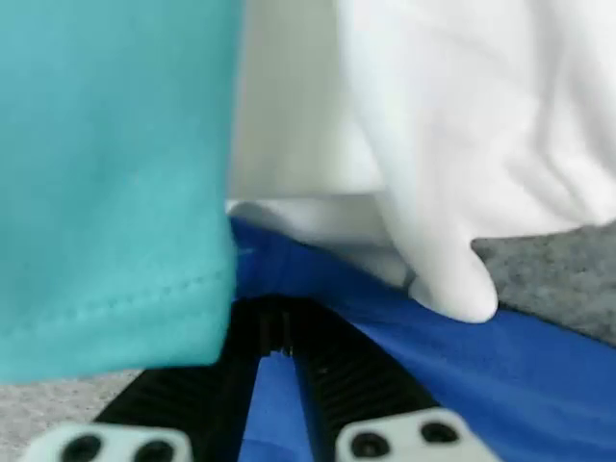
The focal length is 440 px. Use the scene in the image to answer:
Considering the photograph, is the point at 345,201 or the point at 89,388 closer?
the point at 345,201

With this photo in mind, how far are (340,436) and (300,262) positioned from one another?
0.180ft

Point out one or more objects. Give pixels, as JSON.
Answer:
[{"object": "teal shirt", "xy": [106, 173]}, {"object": "white shirt", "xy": [452, 125]}]

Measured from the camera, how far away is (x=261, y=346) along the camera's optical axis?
0.12 meters

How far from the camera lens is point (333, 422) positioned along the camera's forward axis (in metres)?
0.08

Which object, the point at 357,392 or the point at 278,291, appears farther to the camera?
the point at 278,291

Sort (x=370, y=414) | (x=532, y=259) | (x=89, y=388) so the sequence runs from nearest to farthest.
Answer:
(x=370, y=414), (x=532, y=259), (x=89, y=388)

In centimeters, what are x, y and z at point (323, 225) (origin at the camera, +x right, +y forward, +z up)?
(0.7, 11.5, 0.0)

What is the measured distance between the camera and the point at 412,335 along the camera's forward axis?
12.9 centimetres

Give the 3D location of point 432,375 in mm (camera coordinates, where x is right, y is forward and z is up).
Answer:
(41, 132, -45)

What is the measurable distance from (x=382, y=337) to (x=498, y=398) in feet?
0.14

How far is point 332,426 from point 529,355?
7.7 centimetres

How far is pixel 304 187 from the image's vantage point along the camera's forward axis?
4.22 inches

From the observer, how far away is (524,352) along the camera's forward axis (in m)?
0.13

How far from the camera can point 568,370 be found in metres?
0.13

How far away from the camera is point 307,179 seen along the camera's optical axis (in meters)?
0.11

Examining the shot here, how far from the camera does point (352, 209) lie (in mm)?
113
